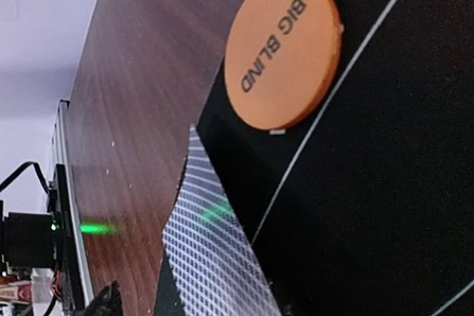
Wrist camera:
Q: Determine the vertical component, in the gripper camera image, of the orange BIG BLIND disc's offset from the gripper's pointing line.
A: You need 0.063 m up.
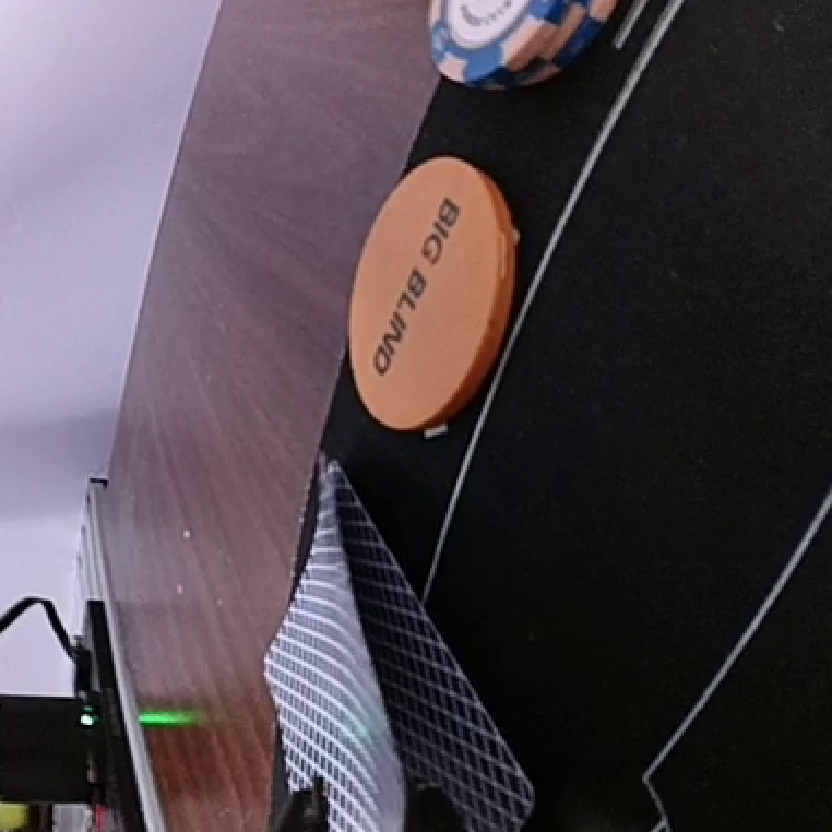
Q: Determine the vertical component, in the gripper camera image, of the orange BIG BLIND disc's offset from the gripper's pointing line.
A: You need 0.060 m up.
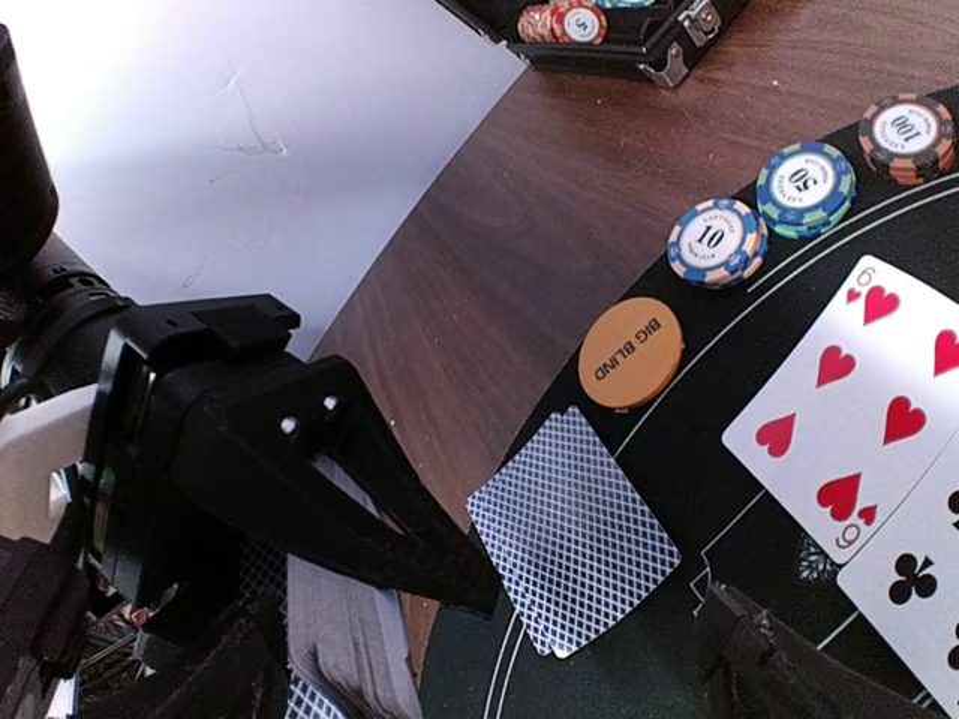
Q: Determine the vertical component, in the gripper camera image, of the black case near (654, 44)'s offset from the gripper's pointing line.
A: You need 0.150 m up.
